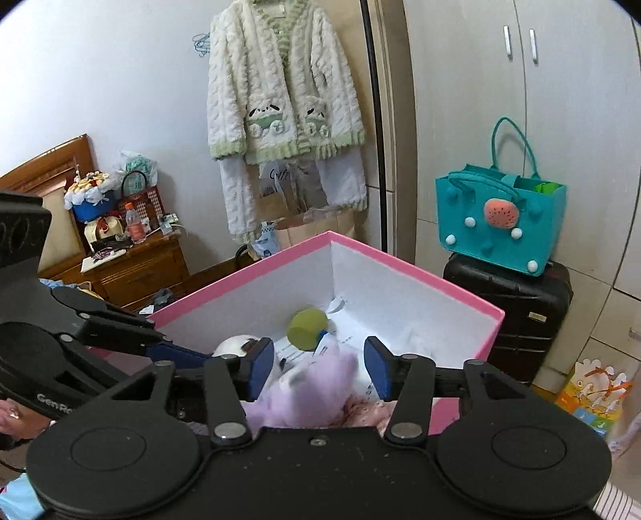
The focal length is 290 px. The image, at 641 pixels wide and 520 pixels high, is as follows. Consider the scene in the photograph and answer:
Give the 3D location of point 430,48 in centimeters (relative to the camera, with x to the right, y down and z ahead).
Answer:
(32.7, -66.4, 62.7)

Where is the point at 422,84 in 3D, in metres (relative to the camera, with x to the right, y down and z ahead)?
(0.312, -0.576, 0.716)

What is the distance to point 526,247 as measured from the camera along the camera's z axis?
1.821ft

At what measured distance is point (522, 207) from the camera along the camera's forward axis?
52.4 cm

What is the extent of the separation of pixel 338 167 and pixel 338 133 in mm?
171

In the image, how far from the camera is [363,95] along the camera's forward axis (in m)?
0.958

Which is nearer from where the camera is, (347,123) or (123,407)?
(123,407)

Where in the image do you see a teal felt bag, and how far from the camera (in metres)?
(501, 224), 0.557 metres

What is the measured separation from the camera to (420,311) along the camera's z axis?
0.260m

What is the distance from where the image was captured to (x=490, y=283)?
631mm

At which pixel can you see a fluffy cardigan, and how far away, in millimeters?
(281, 92), 835 millimeters

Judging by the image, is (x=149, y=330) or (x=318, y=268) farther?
(x=318, y=268)

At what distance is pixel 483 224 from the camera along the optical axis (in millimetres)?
616

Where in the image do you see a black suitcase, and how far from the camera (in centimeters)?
(517, 316), 60.2 centimeters

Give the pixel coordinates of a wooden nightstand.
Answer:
(136,268)

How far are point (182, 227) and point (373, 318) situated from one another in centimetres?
141.9

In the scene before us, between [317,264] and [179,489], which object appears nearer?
[179,489]

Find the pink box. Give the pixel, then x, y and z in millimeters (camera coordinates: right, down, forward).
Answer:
(440, 283), at (101, 5, 232)

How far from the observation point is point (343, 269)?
0.334m

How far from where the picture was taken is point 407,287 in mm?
263

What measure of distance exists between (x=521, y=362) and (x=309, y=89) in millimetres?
1081

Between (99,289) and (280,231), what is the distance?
811 millimetres
